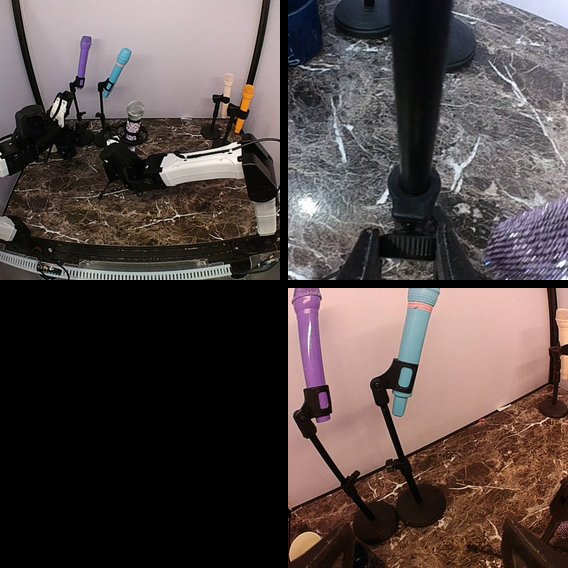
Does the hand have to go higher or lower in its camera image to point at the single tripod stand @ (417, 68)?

Up.

